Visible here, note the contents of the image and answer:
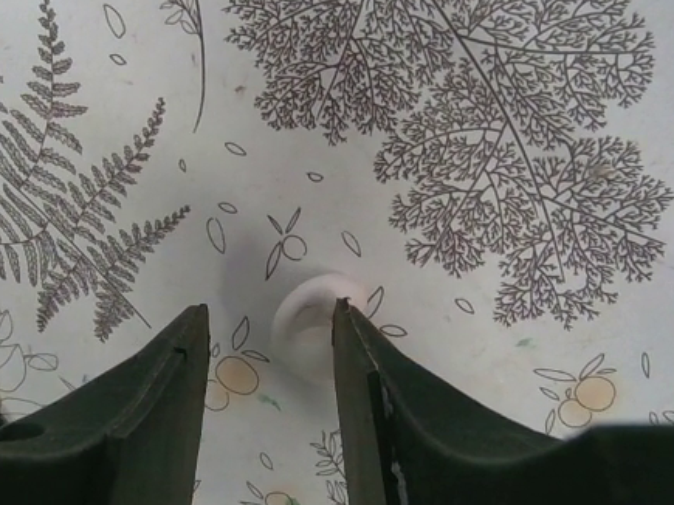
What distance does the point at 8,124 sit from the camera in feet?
0.507

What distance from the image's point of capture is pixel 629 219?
15.0 cm

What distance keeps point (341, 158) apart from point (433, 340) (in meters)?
0.053

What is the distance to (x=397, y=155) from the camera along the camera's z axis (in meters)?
0.150

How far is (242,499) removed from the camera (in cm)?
18.2

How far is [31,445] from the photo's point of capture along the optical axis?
0.212 ft

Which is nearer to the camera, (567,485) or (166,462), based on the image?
(567,485)

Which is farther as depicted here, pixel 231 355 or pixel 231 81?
pixel 231 355

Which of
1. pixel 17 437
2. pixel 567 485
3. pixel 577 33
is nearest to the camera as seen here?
pixel 567 485

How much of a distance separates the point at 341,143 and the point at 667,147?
7.4 centimetres

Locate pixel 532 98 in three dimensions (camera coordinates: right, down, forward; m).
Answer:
(0.045, -0.036, 0.144)

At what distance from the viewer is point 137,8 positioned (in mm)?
144

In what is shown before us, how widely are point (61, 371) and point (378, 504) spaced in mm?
125

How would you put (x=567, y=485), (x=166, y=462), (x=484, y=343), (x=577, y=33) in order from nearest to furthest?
(x=567, y=485), (x=166, y=462), (x=577, y=33), (x=484, y=343)

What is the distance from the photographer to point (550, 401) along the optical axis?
0.543ft

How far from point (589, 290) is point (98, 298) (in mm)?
130

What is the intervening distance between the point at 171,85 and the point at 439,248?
7.9 centimetres

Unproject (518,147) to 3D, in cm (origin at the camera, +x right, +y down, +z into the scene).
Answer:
(4.2, -2.5, 14.8)

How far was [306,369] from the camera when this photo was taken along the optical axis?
0.168m

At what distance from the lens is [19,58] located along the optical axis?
0.490 feet

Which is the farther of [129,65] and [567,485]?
[129,65]

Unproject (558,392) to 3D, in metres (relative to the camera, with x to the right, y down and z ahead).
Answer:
(0.057, 0.036, 0.165)

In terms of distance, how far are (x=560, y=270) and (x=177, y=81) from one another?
10.6 cm
